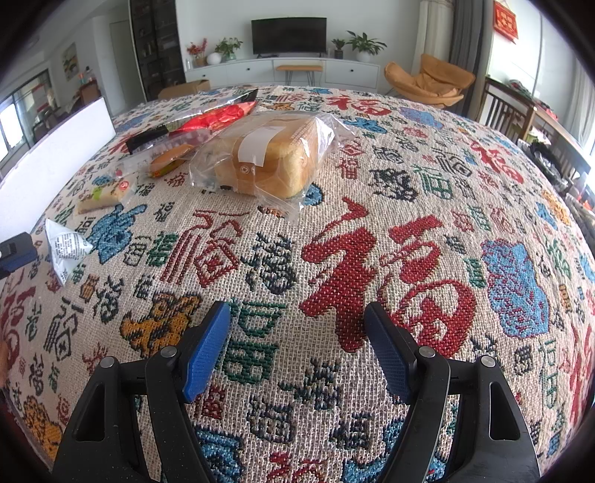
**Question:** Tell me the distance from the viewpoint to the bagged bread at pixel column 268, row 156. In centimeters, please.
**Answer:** 13.5

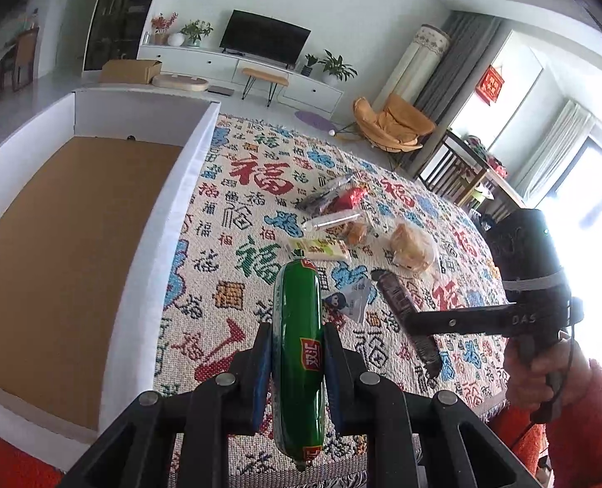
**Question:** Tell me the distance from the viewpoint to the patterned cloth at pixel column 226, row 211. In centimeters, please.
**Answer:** 34.8

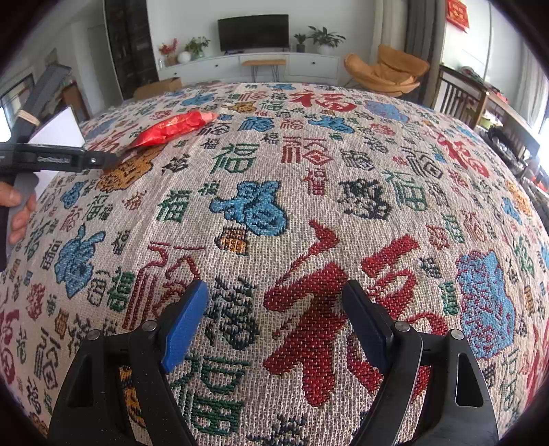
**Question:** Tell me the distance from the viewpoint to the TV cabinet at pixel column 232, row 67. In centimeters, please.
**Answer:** 199.5

